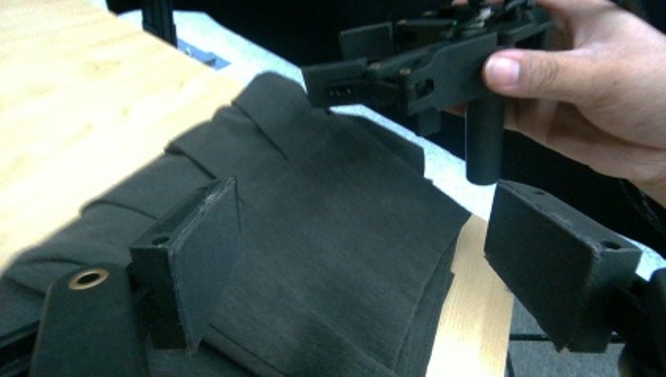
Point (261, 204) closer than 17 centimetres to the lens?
nope

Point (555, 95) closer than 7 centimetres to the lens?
nope

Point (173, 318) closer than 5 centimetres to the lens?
nope

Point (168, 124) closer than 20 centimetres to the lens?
nope

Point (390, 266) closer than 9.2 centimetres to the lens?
nope

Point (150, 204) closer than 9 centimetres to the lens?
nope

